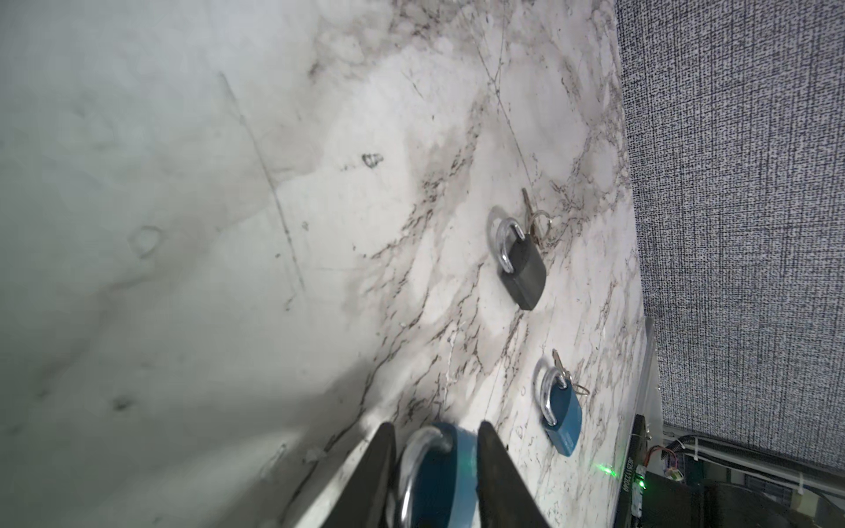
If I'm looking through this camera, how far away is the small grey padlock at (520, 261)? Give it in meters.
Close to 0.164 m.
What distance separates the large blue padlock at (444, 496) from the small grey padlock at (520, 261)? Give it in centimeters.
Around 10.9 cm, point to point.
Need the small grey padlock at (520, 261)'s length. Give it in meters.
Somewhere around 0.048 m.
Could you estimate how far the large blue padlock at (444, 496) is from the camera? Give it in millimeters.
Close to 96 mm.
